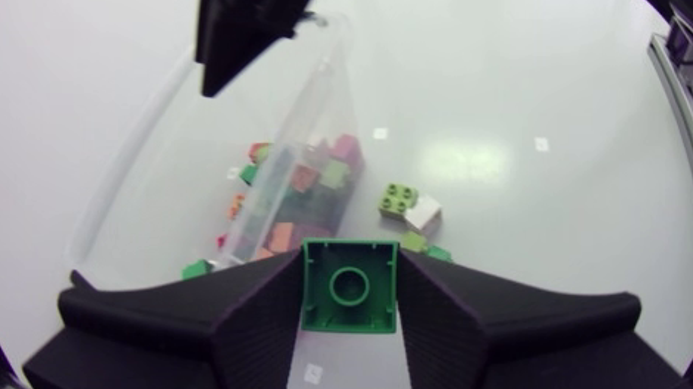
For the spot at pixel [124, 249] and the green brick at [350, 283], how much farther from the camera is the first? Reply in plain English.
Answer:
Approximately 335 mm.
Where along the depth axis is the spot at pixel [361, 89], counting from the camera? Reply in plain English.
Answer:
The spot at pixel [361, 89] sits about 449 mm away.
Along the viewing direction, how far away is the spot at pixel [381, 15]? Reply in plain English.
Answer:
Maybe 534 mm.
